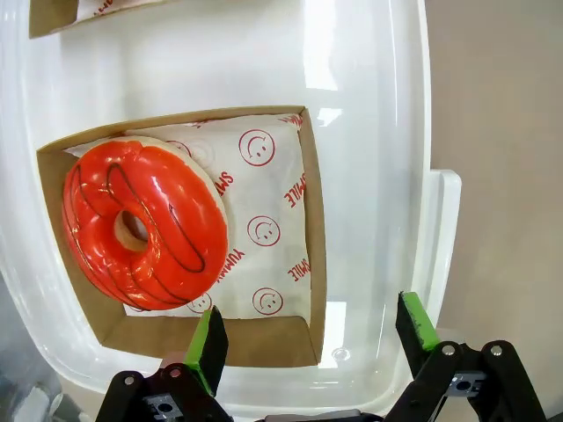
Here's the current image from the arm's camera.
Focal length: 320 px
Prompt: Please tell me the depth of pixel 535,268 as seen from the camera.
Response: 0.169 meters.

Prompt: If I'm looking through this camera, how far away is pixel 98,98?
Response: 0.148 meters.

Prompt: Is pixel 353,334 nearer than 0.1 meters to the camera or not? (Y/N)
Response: N.

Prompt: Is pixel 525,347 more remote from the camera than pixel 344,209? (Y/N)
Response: Y.

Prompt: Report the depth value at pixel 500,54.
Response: 0.127 meters.

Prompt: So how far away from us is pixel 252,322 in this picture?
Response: 0.183 meters.

